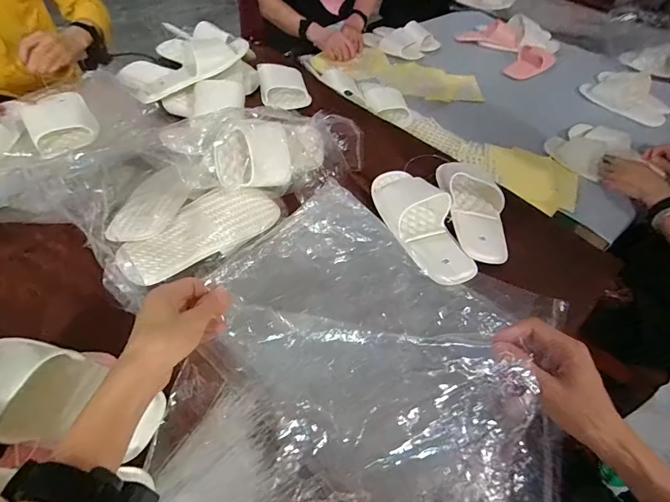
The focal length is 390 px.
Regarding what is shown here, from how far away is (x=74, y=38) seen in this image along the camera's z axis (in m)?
0.843

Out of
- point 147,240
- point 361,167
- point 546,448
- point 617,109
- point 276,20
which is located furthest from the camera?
point 276,20

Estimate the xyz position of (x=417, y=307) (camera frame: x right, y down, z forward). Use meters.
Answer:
(0.107, 0.073, 0.499)

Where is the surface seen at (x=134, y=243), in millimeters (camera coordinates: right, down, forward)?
(-248, -10, 482)

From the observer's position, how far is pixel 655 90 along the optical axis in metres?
1.252

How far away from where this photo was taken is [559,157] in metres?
0.996

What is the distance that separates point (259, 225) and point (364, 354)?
0.241 meters

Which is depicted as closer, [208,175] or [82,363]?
[82,363]

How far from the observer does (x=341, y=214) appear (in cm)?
58.2

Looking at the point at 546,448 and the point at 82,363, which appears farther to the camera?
the point at 82,363

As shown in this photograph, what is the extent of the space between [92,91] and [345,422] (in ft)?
2.897

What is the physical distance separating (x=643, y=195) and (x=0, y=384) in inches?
41.88

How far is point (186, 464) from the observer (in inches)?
14.55

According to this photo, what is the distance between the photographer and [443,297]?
0.507m

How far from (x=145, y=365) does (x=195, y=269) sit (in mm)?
207

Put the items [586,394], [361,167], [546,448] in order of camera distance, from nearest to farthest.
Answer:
[586,394] < [546,448] < [361,167]

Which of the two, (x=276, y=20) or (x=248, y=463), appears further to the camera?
(x=276, y=20)

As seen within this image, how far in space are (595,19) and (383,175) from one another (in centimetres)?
194.7

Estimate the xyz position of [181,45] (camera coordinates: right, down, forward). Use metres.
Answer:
(-0.323, -0.433, 0.813)

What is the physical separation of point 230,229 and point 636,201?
0.831 meters

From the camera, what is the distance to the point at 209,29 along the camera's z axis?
0.835 m

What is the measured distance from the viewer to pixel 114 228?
0.498 meters

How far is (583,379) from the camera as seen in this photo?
1.106ft
